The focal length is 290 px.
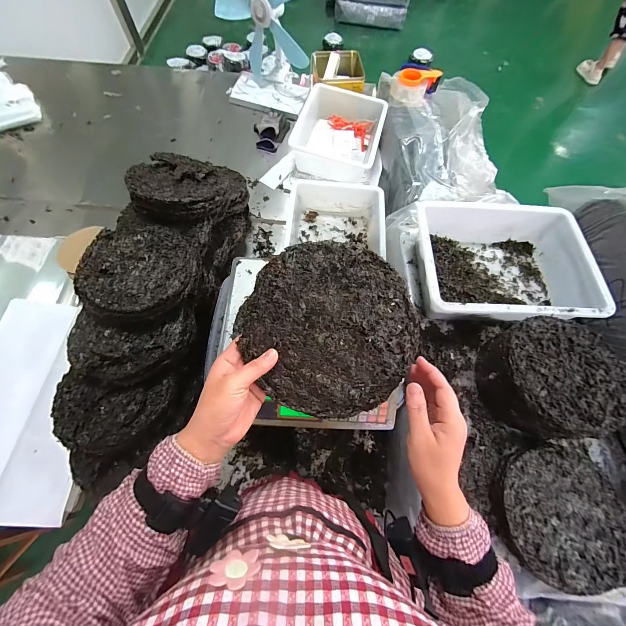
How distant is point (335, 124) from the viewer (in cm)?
109.4

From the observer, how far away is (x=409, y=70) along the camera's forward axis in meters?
1.02

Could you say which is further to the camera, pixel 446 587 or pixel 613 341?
pixel 613 341

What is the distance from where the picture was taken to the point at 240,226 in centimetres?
80.5

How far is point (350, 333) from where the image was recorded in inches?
13.54

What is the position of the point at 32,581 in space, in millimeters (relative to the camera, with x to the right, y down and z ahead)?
(-261, 249, 269)

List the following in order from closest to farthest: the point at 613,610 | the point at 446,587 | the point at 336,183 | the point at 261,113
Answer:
the point at 446,587 < the point at 613,610 < the point at 336,183 < the point at 261,113

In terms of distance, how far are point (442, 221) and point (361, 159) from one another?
20.38 inches

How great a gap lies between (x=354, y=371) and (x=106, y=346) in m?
0.44

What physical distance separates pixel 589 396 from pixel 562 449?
0.11 meters

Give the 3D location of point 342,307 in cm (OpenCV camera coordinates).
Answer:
(3.5, -0.6, 34.0)

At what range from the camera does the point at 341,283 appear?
33.7 centimetres

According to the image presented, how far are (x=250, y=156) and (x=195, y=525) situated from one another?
1.11 meters

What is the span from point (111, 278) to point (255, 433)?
0.44 m

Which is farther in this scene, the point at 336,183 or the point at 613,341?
the point at 336,183

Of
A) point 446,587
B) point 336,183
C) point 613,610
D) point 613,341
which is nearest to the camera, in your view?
point 446,587

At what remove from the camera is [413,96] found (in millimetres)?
1031

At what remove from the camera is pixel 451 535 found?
0.30m

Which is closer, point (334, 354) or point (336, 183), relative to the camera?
point (334, 354)

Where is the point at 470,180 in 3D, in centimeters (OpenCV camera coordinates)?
(59.3, -49.9, 108.7)

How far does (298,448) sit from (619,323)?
0.73m

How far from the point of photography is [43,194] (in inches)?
48.23

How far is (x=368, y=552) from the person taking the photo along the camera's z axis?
1.219ft
